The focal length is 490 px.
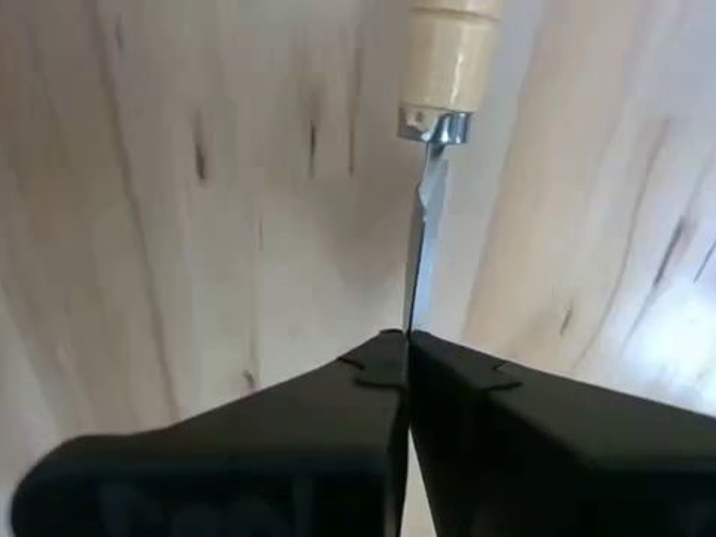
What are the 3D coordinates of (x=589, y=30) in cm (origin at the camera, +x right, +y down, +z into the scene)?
(5.9, -6.1, 12.3)

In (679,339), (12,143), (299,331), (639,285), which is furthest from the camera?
(679,339)

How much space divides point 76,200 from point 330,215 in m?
0.060

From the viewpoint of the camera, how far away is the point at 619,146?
0.476ft

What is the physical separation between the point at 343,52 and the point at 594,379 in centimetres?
17.2

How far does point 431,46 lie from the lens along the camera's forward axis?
3.58 inches

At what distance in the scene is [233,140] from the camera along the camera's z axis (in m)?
0.113

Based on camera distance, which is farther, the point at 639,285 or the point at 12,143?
the point at 639,285

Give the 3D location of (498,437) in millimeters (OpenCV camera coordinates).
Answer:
(17, 21, 59)

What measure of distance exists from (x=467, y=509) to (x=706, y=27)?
14.2 cm

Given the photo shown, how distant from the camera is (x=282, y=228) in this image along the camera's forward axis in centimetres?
12.8

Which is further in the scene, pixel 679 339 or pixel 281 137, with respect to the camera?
pixel 679 339

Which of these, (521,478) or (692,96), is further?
(692,96)

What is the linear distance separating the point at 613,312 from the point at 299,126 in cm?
14.2

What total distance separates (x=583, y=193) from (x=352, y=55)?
86 mm

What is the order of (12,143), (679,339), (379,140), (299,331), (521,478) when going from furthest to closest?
(679,339) > (299,331) > (379,140) > (12,143) > (521,478)

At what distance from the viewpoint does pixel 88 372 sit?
0.441 ft

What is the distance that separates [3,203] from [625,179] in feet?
0.557

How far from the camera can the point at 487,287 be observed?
160 mm

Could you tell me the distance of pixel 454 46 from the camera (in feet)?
0.296

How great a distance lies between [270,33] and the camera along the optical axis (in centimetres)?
10.3

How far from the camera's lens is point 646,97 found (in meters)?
0.138

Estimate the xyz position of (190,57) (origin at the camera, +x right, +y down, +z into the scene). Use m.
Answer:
(-0.035, -0.044, 0.102)
